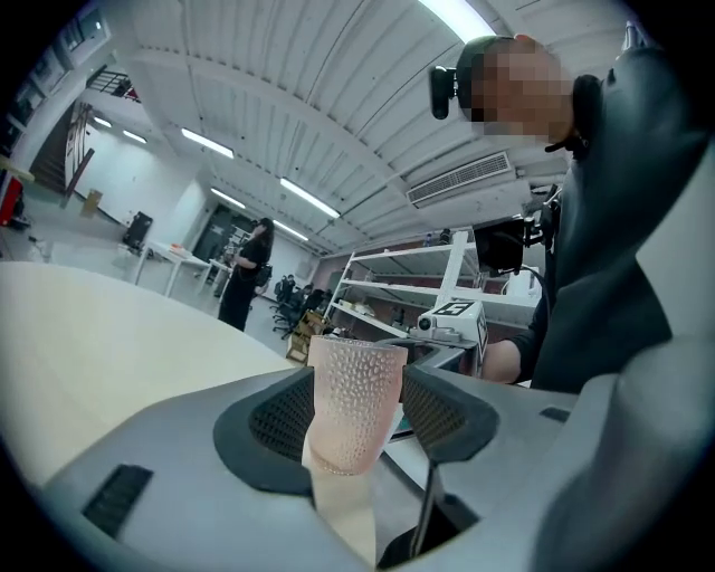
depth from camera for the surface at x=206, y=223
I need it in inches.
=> Approximately 171.9 inches.
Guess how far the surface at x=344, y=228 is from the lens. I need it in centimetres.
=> Depth: 412.7 centimetres.
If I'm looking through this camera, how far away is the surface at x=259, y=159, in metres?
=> It's 2.646 metres away.
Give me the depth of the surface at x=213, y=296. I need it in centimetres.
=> Somewhere near 318.0 centimetres.
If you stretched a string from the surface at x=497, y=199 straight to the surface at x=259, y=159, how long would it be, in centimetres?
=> Best guess: 404.4 centimetres.
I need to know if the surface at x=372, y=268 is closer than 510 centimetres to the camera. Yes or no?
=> Yes.
